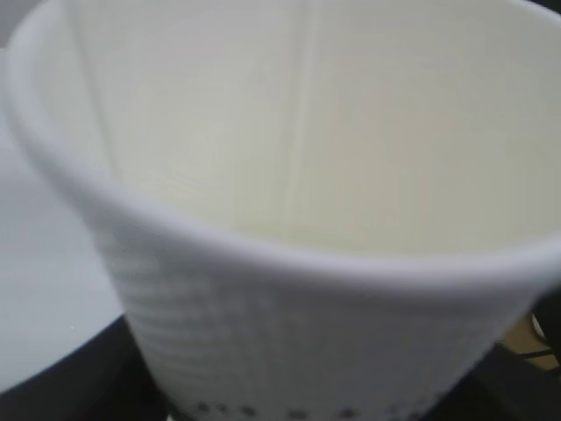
<question>What's the range from the camera to the point at [14, 247]?</question>
<answer>The camera depth at the point at [14, 247] is 24.0 centimetres.</answer>
<question>Is the point at [41, 331] less than 47 centimetres away from where the picture was taken? (Y/N)</question>
<answer>Y</answer>
<question>Do you think the point at [11, 284] or the point at [23, 216] is closer to the camera?</question>
<answer>Of the point at [11, 284] and the point at [23, 216], the shallower in depth is the point at [11, 284].</answer>
<question>What's the as-the-crow-flies distance from the point at [37, 265] to the point at [14, 239]?</question>
<answer>The point at [14, 239] lies at a distance from the point at [37, 265] of about 2.7 centimetres.</answer>
<question>Could you estimate how far the point at [37, 265] is from the camera?</question>
<answer>Measured from the camera, the point at [37, 265] is 23.3 centimetres away.</answer>
<question>What's the camera's distance to the point at [29, 244]?</question>
<answer>Seen from the camera, the point at [29, 244] lies at a depth of 24.4 centimetres.</answer>
<question>What depth does the camera see the point at [14, 239] at?</question>
<answer>The point at [14, 239] is at a depth of 24.6 centimetres.</answer>
<question>I want to know how far the point at [29, 244] is from the point at [11, 284].</question>
<answer>Taking depth into account, the point at [29, 244] and the point at [11, 284] are 3.0 centimetres apart.</answer>
